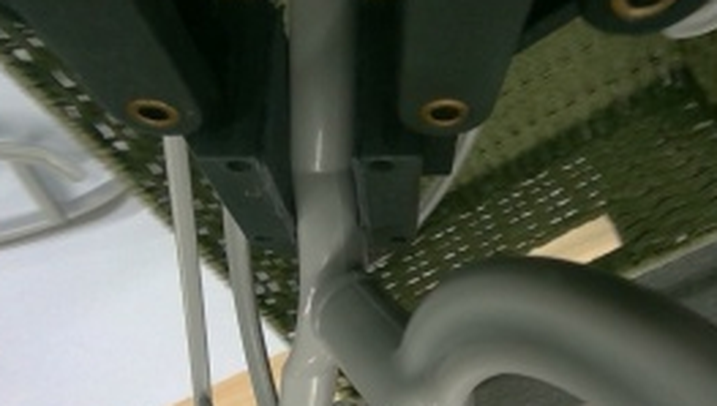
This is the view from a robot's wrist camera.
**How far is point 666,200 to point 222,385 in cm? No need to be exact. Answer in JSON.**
{"estimate_cm": 37}

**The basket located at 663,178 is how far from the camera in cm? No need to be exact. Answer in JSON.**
{"estimate_cm": 31}

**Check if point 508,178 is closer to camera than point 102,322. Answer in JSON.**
{"estimate": true}

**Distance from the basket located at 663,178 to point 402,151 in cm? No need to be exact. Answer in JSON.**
{"estimate_cm": 29}

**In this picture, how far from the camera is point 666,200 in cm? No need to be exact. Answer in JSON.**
{"estimate_cm": 30}

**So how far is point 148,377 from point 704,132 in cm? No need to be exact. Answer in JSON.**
{"estimate_cm": 43}

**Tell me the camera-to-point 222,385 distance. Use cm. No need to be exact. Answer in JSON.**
{"estimate_cm": 50}

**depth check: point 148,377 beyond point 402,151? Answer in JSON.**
{"estimate": true}

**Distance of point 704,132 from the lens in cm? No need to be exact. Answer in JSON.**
{"estimate_cm": 32}

